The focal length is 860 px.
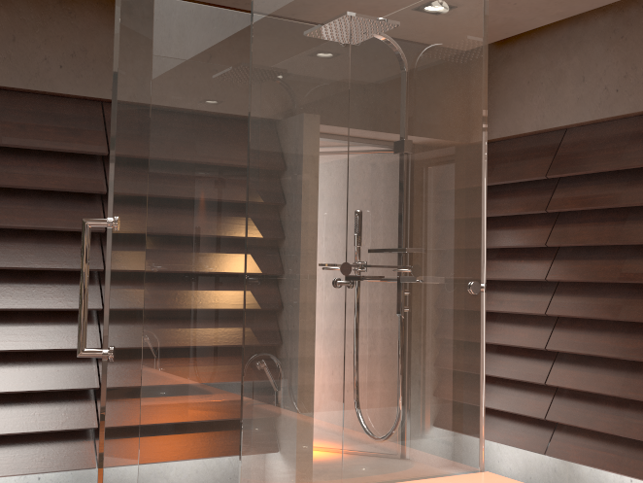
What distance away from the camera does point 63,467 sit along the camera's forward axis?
160 inches

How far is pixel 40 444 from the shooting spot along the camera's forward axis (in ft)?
13.4

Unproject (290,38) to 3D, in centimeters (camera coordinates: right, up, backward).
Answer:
(-9, 61, -257)

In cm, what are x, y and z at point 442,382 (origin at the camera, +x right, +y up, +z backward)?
(39, -46, -283)

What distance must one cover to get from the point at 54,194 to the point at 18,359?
2.62 feet

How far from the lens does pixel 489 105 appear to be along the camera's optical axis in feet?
17.5

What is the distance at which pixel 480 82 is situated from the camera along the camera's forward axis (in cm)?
294

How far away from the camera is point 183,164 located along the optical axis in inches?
131

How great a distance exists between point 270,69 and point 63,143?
1.92 meters

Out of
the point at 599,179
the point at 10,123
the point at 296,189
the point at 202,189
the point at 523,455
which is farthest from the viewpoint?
the point at 523,455

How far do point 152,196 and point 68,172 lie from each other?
1.08 metres

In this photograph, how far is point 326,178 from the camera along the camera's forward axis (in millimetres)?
2624

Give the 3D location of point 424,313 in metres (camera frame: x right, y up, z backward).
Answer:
(0.33, -0.23, -2.80)

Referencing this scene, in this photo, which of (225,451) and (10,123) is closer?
(225,451)

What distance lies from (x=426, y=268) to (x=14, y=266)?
211cm

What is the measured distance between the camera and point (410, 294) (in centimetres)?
277

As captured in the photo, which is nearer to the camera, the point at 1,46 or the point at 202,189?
the point at 202,189

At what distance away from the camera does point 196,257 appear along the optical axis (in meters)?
3.35

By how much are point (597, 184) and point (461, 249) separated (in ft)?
6.46

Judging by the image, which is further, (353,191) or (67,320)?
(67,320)

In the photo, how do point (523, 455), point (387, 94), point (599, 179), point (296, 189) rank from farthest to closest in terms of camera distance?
point (523, 455) → point (599, 179) → point (387, 94) → point (296, 189)

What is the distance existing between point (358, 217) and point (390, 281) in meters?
0.23

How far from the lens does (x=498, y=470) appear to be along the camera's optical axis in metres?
5.29
